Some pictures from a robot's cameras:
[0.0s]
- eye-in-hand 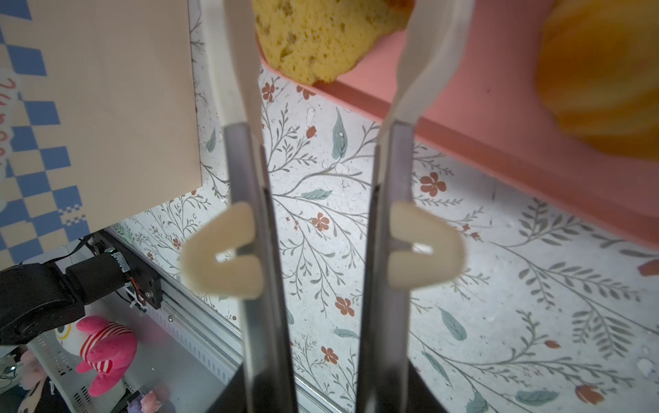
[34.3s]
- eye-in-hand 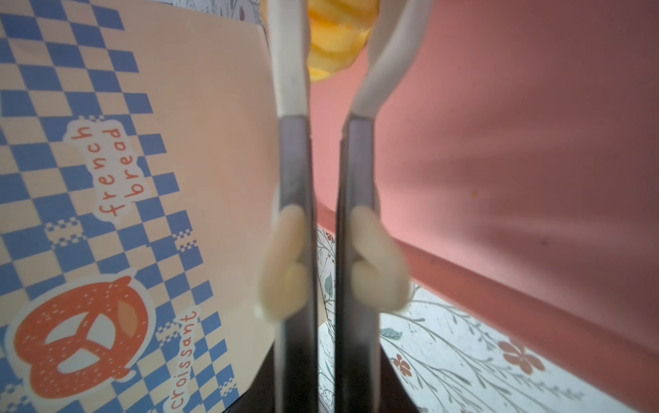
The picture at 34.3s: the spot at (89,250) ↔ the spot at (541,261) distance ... 20.4 centimeters
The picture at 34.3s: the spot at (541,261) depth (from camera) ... 8.0 centimeters
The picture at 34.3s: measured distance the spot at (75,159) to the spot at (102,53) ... 5.8 centimeters
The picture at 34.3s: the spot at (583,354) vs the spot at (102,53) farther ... the spot at (102,53)
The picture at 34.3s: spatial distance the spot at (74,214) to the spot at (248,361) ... 14.7 centimeters
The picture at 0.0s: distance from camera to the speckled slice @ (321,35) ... 11.9 centimeters
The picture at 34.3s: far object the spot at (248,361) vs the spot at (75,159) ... the spot at (248,361)
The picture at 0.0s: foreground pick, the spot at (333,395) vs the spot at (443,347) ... the spot at (443,347)
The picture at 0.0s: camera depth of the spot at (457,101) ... 12.2 centimeters
